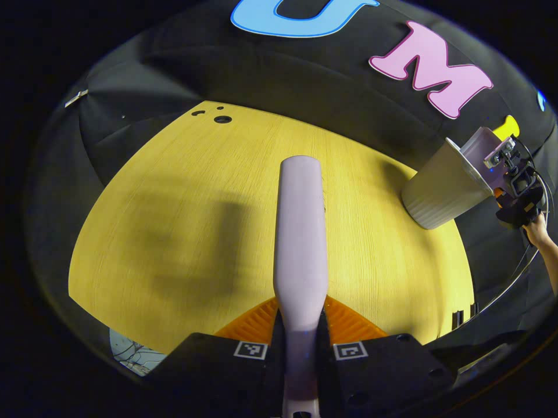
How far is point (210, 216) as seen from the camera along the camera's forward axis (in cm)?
29.4

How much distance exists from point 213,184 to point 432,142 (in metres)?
0.74

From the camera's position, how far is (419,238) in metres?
0.40

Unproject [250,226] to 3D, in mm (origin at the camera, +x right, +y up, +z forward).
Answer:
(-47, -32, 303)

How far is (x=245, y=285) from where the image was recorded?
0.798ft

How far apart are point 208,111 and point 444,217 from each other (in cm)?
79.3

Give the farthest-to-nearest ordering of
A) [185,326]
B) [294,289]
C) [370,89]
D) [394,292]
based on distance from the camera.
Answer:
1. [370,89]
2. [394,292]
3. [185,326]
4. [294,289]

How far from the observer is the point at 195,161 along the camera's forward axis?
1.166ft

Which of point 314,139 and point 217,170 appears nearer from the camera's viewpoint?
point 217,170

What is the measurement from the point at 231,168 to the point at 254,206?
114 millimetres

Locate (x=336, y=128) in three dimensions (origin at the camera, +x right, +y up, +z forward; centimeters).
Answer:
(18.7, 31.6, 56.0)

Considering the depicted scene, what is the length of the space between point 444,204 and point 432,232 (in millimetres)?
142

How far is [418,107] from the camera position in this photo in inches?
14.65

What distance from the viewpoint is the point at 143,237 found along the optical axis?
0.24 m

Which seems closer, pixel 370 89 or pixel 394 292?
pixel 394 292

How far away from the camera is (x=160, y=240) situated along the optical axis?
0.25 meters

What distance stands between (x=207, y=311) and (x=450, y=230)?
79.9 cm

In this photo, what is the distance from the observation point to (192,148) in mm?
374

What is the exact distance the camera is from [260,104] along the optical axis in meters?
0.53

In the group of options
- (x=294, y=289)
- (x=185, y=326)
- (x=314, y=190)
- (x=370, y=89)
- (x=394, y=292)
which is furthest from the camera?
(x=370, y=89)

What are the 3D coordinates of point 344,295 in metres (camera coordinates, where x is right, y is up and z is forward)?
(0.107, -0.166, 0.267)

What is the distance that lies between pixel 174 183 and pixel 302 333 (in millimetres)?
338
